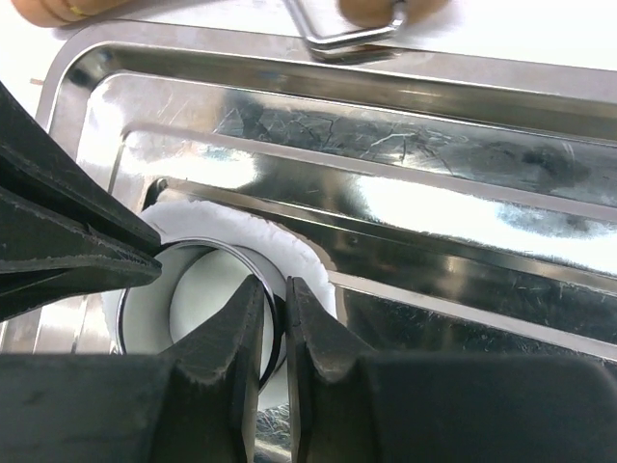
From where this photo was taken, how far away is the surface at (286, 231)?
Answer:
170 millimetres
Tell me the distance from the viewpoint to the surface at (605, 99).
Answer:
147 millimetres
Can you tell how far the surface at (337, 70) is from the camera?
Answer:
168 millimetres
From the surface at (521, 42), how far is the surface at (337, 70)?
Answer:
66 millimetres
From the camera, how far is the surface at (464, 261)?
Answer:
156 millimetres
Estimate the true distance between the surface at (286, 231) and the surface at (464, 261).
Answer:
68 millimetres
If I'm looking through this camera, how far away is the surface at (521, 42)?
Answer:
153 millimetres
The surface at (155, 308) is how far from the camera?
Answer:
165 millimetres
